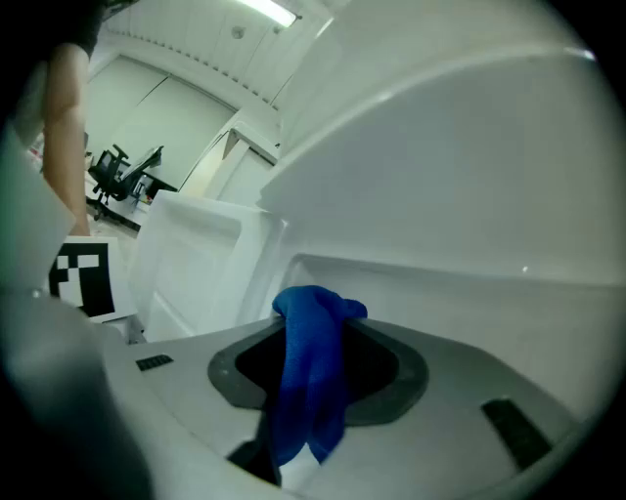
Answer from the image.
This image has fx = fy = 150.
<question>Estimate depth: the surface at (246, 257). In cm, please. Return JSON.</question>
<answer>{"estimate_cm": 12.9}</answer>
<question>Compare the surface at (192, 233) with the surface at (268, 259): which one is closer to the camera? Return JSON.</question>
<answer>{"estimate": "surface at (268, 259)"}</answer>
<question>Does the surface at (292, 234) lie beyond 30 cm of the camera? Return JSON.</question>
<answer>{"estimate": false}</answer>
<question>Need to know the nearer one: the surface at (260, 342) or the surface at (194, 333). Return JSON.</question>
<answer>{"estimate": "surface at (260, 342)"}</answer>
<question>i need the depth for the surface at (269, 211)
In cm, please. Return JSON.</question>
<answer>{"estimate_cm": 14.0}</answer>
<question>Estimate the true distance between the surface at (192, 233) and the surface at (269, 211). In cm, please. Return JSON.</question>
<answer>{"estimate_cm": 15.1}</answer>
